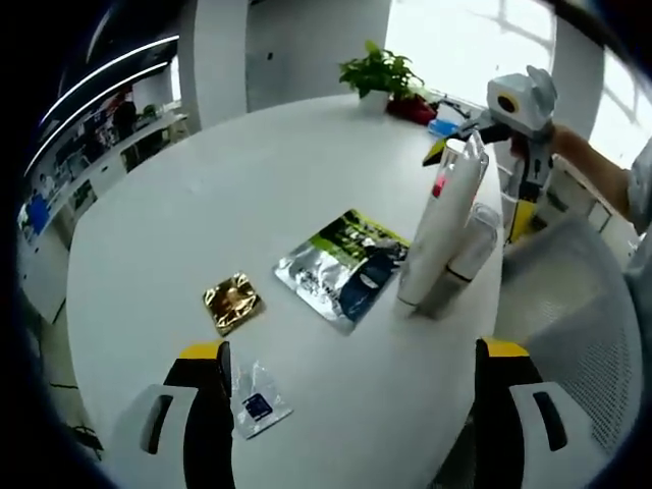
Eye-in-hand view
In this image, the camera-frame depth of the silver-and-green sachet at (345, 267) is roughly 25.7 cm.
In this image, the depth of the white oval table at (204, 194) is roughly 35.3 cm.
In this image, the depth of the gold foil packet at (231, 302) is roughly 21.4 cm.
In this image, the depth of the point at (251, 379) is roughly 16.2 cm.
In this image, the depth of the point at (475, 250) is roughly 14.1 cm.
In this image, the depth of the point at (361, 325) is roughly 21.1 cm.
